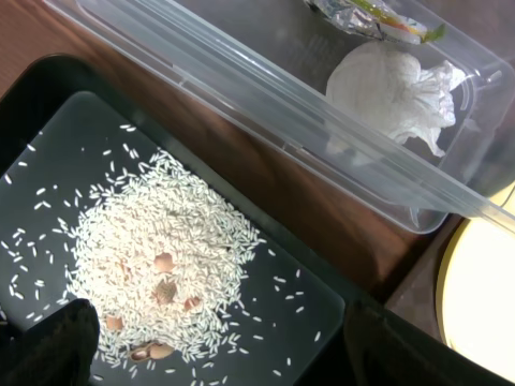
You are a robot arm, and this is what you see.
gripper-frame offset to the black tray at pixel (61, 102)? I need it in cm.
left by 10.7 cm, up by 2.4 cm, forward by 17.1 cm
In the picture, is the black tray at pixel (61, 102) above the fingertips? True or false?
true
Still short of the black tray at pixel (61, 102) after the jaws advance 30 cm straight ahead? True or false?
false
